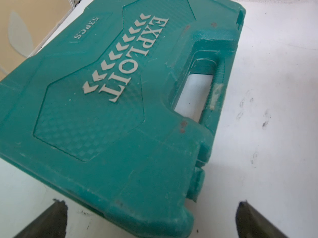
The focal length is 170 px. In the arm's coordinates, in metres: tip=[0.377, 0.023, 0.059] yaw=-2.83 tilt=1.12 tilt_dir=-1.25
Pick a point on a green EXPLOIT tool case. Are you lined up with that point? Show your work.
Green EXPLOIT tool case: pixel (105, 110)
Spot straight below the gripper: (151, 210)
Gap right in the picture ≈ -0.034 m
Gap up in the picture ≈ 0.063 m
Picture right, in the arm's axes = (cos(yaw), sin(yaw)) = (cos(-2.83), sin(-2.83)) = (-0.952, -0.307)
Picture up, in the arm's axes = (-sin(yaw), cos(yaw)) = (0.307, -0.952)
Move = gap right * picture right + gap up * picture up = -0.034 * (-0.952, -0.307) + 0.063 * (0.307, -0.952) = (0.052, -0.050) m
New position = tip + move = (0.377, 0.023) + (0.052, -0.050) = (0.429, -0.027) m
Length of the move = sqrt(0.052^2 + (-0.050)^2) = 0.072 m
Lined up (within 0.02 m)? 0.072 >= 0.02, so no
